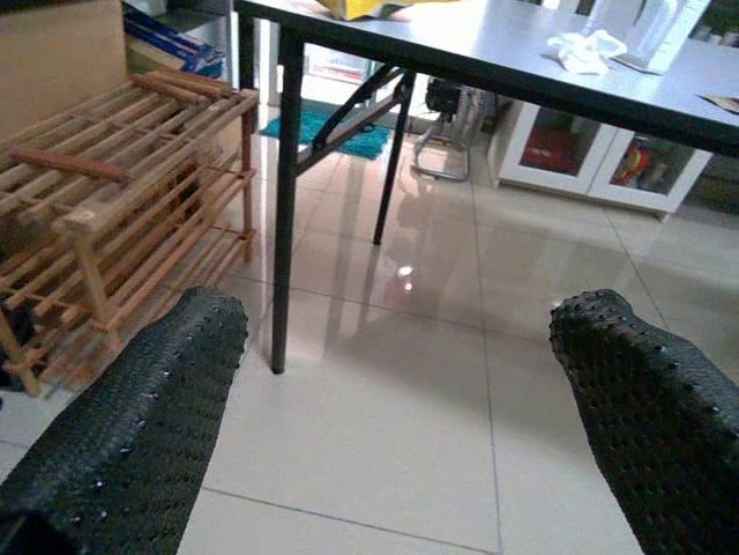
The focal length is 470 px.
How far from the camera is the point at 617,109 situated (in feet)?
1.55

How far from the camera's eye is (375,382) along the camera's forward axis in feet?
3.28

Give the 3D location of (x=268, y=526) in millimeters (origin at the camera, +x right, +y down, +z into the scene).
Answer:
(-161, 413, 749)

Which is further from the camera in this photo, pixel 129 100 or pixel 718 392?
pixel 129 100

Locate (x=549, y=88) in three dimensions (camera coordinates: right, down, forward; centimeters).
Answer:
(19.0, -19.1, 48.6)

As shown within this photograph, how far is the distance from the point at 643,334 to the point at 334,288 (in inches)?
45.12

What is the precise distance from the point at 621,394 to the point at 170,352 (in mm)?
73

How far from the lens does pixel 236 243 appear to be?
1.22 m

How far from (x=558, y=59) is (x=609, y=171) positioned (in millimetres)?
1307

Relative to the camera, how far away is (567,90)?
480 mm

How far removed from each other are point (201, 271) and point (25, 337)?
377 mm

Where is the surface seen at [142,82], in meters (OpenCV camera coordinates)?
(-0.447, -0.372, 0.920)

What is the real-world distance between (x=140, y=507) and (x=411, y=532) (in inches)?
32.59

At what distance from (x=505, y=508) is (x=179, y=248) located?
2.513 ft

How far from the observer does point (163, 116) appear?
0.88 metres

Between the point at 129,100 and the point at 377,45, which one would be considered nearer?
the point at 377,45

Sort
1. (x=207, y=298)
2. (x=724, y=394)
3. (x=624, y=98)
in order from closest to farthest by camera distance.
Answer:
(x=724, y=394) → (x=207, y=298) → (x=624, y=98)

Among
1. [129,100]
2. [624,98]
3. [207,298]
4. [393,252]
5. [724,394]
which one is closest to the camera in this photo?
[724,394]

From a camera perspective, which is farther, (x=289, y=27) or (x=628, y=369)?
(x=289, y=27)

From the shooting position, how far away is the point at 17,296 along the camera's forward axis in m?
0.71

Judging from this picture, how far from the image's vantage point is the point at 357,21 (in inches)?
21.61

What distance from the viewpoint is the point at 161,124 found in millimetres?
881

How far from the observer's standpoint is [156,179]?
0.69 meters
